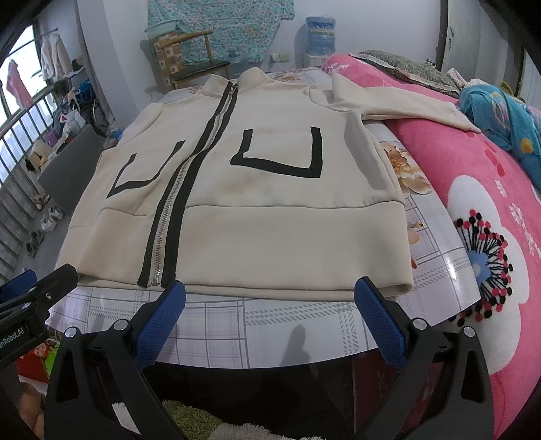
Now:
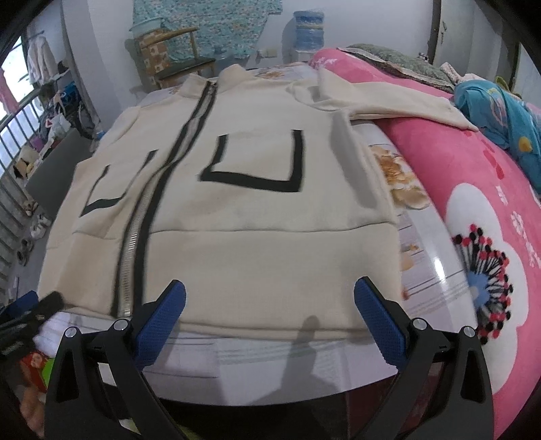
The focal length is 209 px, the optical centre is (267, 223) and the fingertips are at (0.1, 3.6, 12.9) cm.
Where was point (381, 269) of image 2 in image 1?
[391, 239]
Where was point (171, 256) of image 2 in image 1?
[206, 227]
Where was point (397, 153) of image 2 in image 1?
[403, 149]
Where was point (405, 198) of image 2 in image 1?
[411, 185]
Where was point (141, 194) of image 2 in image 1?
[173, 176]
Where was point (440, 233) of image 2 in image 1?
[442, 215]
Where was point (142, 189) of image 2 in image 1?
[174, 172]
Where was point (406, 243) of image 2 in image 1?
[412, 222]
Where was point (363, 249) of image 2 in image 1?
[375, 223]
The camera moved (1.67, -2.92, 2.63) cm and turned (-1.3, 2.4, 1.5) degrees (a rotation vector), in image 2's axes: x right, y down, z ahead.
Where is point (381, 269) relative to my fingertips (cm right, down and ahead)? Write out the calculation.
Match in image 1: (391, 239)
Lens distortion: too large to triangulate
Depth ≈ 14.4 cm
Right of the camera ≈ 8.9 cm
Down from the camera ≈ 3.6 cm
From the fingertips = (right, down, depth) - fingertips = (8.9, 3.6, 14.4) - (0.1, 3.6, 12.9) = (8.8, 0.0, 1.5) cm
Between the fingers? no
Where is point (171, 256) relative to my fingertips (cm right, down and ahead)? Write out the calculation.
Match in image 1: (206, 227)
Lens distortion: small
With the camera's turn undone = (206, 227) rotated by (1.3, -2.4, -1.5) degrees = (196, 224)
Parallax in y = 224 - 256 = -32 px
Pixels from centre = 224 - 223 = 1 px
Depth = (focal length × move down - pixels from centre × move ahead) / parallax = (209 × (-2.92) - 1 × 2.63) / (-32) = (-610.28 - 2.63) / (-32) = -612.91 / (-32) = 19.2 cm
Right of the camera ≈ -9.7 cm
Down from the camera ≈ 3.3 cm
From the fingertips = (right, down, depth) - fingertips = (-9.7, 3.3, 19.2) - (0.1, 3.6, 12.9) = (-9.8, -0.3, 6.3) cm
Between the fingers? no
